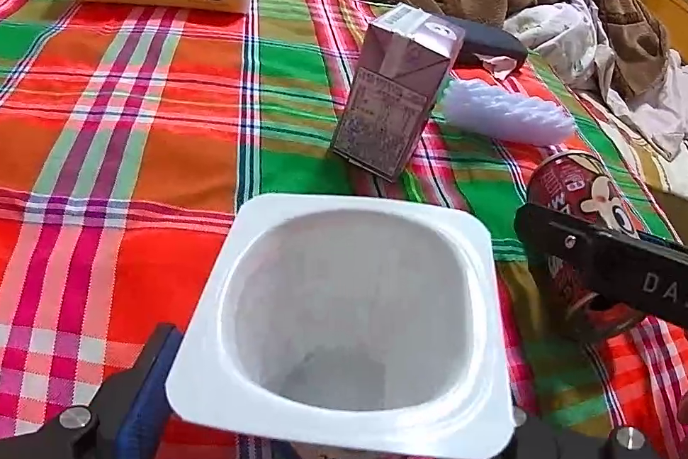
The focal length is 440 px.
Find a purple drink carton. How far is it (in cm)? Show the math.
Location: (397, 90)
Edge pixels: (353, 72), (432, 107)
Size in pixels = √((432 − 353)² + (107 − 72)²) = 86 px
True size ≈ 3.7 cm
Distance from the camera = focal length × true size / size in pixels = 440 × 3.7 / 86 = 18.9 cm
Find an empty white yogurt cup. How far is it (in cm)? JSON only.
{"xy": [348, 324], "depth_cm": 10.5}
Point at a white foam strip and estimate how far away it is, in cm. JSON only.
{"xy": [506, 115], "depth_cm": 23.1}
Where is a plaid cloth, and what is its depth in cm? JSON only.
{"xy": [17, 182], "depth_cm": 15.0}
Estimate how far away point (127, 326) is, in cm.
12.7
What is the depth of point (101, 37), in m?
0.238
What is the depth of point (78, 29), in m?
0.241
